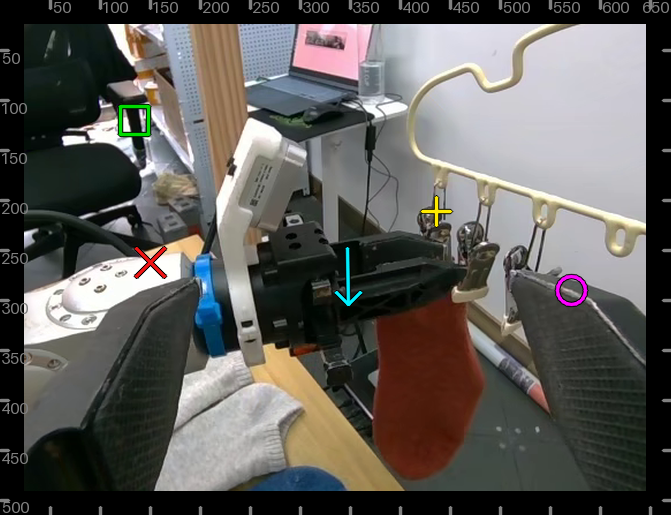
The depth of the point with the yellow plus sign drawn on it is 28.2 centimetres.
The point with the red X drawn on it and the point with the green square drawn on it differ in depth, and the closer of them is the point with the red X drawn on it.
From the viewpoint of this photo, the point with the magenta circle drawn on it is 8.6 centimetres away.
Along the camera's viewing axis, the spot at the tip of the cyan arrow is 23.0 centimetres out.
